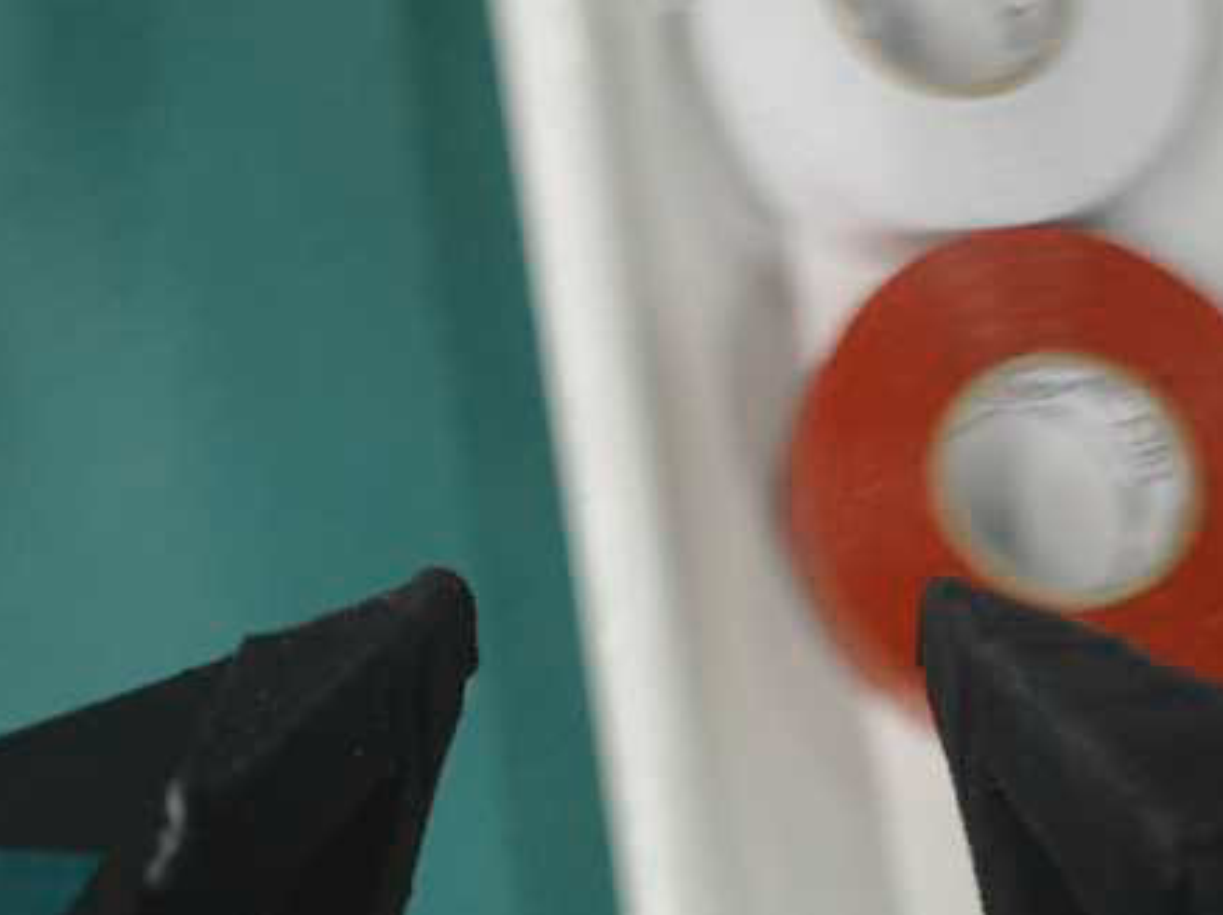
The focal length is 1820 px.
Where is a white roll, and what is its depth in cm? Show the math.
Pixel: (944, 48)
Endpoints: (698, 44), (1202, 44)
Size in the image = 1202 - 698 = 504 px
Physical size: about 7.5 cm
Distance = focal length * physical size / size in the image = 1820 * 7.5 / 504 = 27.1 cm
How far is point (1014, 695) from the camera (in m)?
0.125
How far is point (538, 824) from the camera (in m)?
0.247
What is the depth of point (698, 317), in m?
0.266
